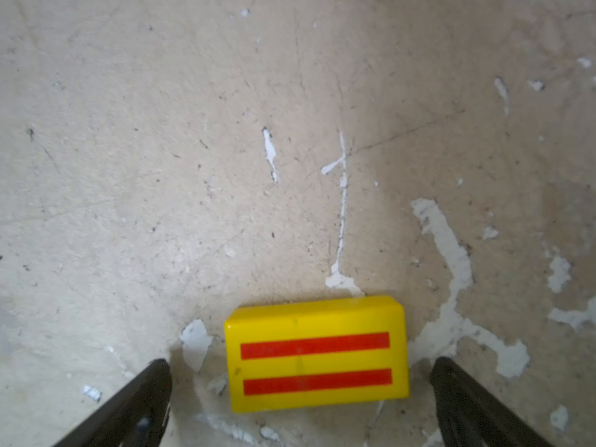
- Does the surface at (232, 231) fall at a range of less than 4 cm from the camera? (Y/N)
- N
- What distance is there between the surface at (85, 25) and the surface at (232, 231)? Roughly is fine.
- 9 cm
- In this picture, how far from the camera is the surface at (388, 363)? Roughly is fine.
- 8 cm
